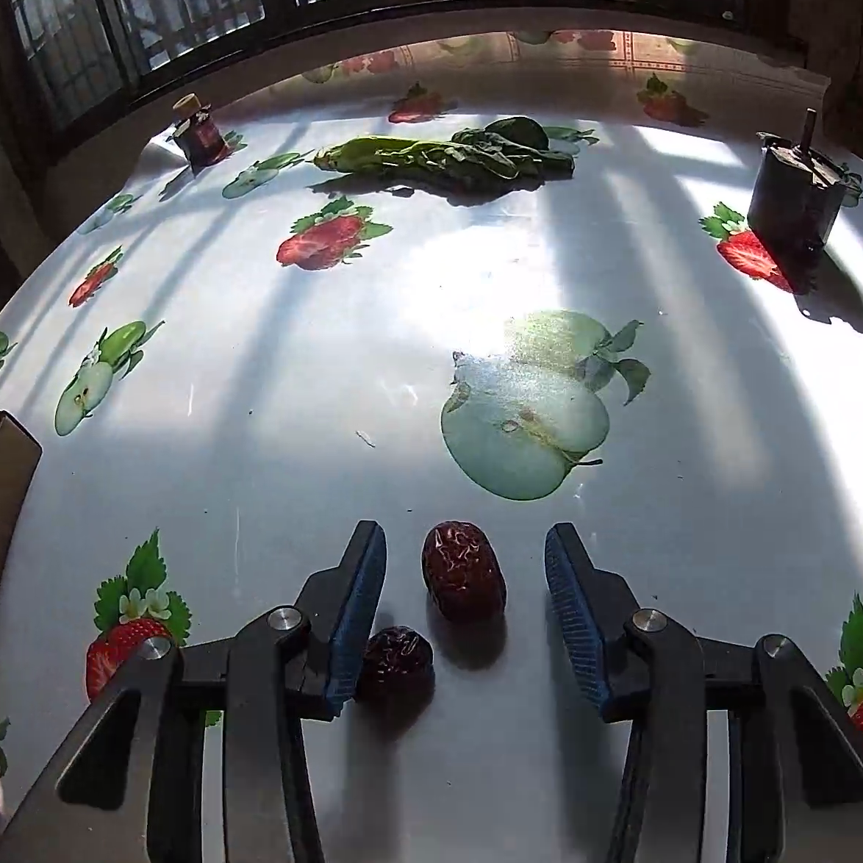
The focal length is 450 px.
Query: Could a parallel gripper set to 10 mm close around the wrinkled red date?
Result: No.
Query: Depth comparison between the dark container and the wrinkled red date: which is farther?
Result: the dark container
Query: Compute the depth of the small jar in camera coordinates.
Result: Roughly 410 mm.
